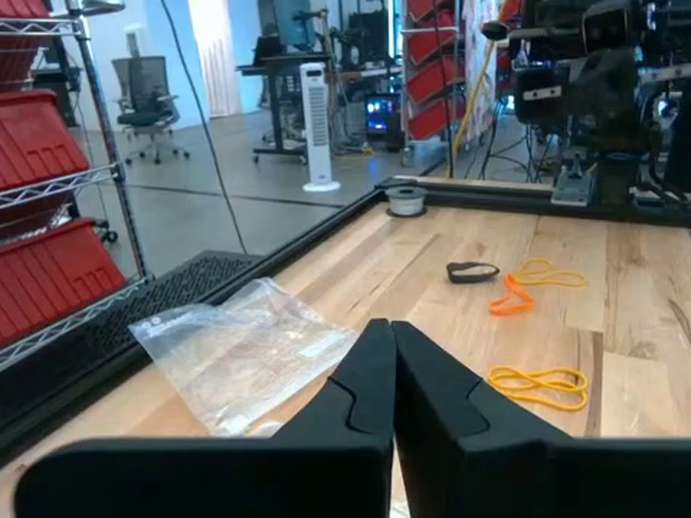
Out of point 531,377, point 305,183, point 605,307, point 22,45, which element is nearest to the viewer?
point 531,377

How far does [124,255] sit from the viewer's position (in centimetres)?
275.6

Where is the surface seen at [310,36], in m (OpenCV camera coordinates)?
(-0.313, -1.983, 4.165)

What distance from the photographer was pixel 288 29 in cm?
417.9

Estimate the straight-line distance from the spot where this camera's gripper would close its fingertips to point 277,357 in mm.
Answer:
321

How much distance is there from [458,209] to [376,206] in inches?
5.42

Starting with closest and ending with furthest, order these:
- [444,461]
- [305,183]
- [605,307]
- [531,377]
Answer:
[444,461], [531,377], [605,307], [305,183]

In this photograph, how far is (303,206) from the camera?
11.218 feet

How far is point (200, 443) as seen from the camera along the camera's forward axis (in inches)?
1.36

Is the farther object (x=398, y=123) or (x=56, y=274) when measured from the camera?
(x=398, y=123)

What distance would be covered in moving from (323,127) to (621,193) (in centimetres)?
320.0

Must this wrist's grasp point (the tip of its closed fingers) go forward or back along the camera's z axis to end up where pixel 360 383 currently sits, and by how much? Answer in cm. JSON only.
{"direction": "back", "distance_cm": 3.7}

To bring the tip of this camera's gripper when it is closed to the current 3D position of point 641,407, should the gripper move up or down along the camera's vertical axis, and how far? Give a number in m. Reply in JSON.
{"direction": "down", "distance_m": 0.087}

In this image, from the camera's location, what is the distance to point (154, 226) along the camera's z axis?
3.255 m

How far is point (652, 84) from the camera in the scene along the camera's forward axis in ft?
1.879

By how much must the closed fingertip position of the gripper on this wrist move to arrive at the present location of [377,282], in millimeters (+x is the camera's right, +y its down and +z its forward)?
(26, 7, 430)

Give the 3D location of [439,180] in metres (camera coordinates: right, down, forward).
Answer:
(0.182, -0.151, 0.899)

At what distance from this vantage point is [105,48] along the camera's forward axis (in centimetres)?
478.5

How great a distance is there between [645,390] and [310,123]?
354.6 cm

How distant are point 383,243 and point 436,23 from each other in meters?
3.456

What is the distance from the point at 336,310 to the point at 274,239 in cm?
241.6

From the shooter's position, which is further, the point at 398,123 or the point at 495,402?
the point at 398,123

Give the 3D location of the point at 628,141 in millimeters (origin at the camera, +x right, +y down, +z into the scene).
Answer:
(383, -159, 622)

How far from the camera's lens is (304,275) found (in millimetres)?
569

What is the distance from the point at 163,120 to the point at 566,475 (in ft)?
18.331

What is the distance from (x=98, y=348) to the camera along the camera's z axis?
0.719 meters

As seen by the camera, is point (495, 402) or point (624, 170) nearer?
point (495, 402)
